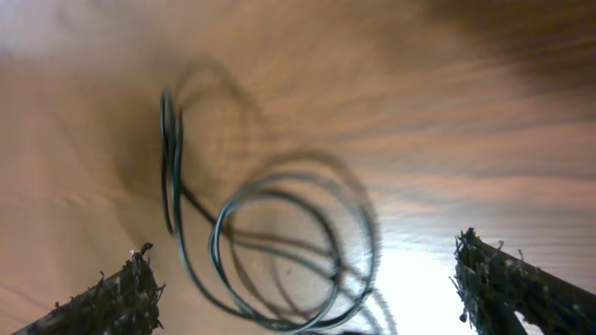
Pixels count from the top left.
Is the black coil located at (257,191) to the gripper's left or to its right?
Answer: left
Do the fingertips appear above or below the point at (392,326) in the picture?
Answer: above
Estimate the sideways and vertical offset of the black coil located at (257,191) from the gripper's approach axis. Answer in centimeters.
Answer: 3.4 to the left, 5.7 down
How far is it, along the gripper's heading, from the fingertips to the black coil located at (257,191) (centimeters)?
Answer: 15.7
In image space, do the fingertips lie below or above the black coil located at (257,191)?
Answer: below
